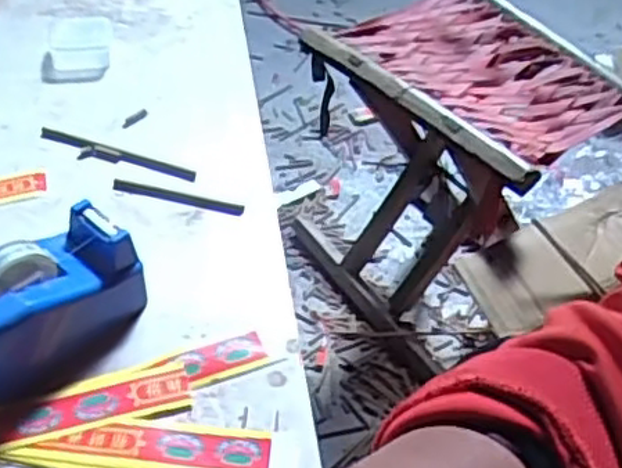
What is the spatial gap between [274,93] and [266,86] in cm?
1.8

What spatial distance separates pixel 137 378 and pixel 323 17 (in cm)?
123.9

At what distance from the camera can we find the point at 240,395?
409mm

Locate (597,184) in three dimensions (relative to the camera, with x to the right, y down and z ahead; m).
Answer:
(0.408, -0.071, 1.204)

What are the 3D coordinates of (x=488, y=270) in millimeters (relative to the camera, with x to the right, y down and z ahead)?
(156, 32, 740)

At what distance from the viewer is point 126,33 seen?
64.1 centimetres

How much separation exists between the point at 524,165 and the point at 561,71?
18.2cm

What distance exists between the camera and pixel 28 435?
380mm

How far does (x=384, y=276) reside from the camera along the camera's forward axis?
3.492ft

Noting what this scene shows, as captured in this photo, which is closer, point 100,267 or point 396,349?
point 100,267

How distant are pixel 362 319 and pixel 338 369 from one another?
0.258 ft

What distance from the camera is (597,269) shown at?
76.0 cm

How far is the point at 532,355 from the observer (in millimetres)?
309

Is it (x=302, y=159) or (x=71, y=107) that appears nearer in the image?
(x=71, y=107)

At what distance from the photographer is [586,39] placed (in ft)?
5.13

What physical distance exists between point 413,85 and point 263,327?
449 millimetres

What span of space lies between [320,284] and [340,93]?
388 millimetres

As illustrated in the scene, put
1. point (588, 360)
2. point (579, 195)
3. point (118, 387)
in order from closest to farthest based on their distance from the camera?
point (588, 360) < point (118, 387) < point (579, 195)

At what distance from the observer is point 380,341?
3.150 ft

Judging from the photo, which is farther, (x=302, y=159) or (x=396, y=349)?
(x=302, y=159)

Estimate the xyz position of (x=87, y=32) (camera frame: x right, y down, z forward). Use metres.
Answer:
(-0.173, -0.156, 0.628)

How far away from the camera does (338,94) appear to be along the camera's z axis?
4.280 feet

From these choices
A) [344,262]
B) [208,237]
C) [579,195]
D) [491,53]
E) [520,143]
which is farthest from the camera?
[579,195]
